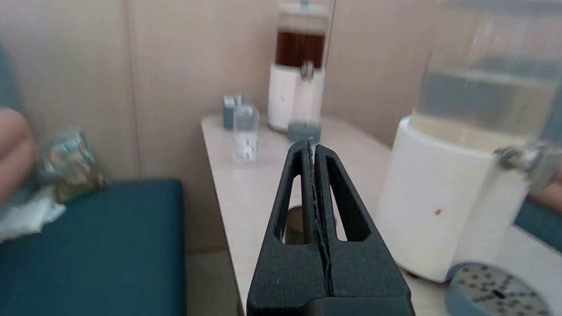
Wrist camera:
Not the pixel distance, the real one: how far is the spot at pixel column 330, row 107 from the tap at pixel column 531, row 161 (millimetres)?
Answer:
1124
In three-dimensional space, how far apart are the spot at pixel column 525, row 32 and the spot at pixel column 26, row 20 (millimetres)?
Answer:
1354
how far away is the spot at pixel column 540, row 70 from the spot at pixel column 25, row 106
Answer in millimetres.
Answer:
1472
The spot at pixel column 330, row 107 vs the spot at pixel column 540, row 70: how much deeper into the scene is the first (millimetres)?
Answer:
1082
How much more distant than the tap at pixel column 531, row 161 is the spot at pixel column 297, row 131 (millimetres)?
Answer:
705
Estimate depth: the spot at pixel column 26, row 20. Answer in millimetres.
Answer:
1036
